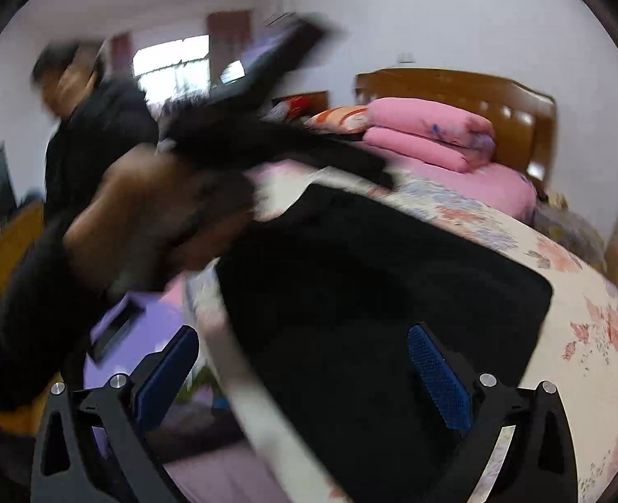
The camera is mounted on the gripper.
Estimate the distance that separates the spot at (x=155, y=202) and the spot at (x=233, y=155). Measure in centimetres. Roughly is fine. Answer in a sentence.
Between the spot at (x=155, y=202) and the spot at (x=233, y=155), the distance is 6 centimeters.
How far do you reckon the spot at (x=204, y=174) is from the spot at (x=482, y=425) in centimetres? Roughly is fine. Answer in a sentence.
Between the spot at (x=204, y=174) and the spot at (x=482, y=425), the distance is 17 centimeters.
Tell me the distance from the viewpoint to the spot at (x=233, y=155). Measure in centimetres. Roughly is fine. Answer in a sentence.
The estimated depth of the spot at (x=233, y=155) from the camera is 12 centimeters.
